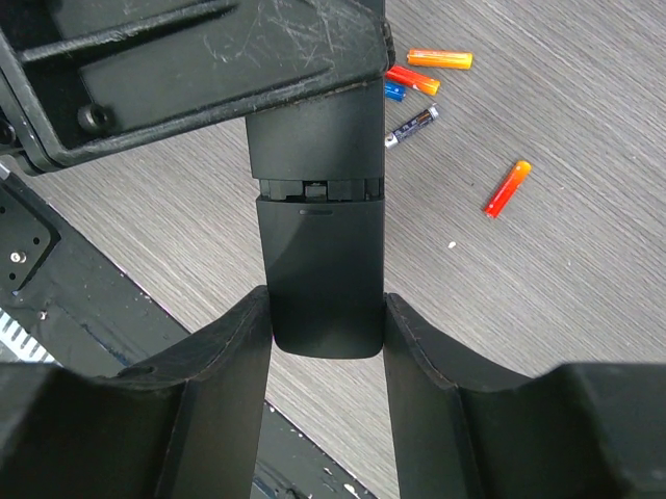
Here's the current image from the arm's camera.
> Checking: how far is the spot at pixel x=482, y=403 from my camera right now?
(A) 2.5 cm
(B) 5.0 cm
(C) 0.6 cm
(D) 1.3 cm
(B)
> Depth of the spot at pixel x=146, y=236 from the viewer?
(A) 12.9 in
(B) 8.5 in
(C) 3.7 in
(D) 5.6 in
(A)
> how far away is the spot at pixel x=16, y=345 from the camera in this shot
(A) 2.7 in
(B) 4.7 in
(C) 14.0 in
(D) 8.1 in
(C)
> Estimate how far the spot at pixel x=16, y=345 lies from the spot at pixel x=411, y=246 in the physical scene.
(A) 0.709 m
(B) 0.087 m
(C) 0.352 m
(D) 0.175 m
(C)
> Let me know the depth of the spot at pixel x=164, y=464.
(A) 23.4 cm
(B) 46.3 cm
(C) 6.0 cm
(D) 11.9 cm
(C)
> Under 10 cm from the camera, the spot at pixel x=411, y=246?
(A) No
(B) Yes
(A)
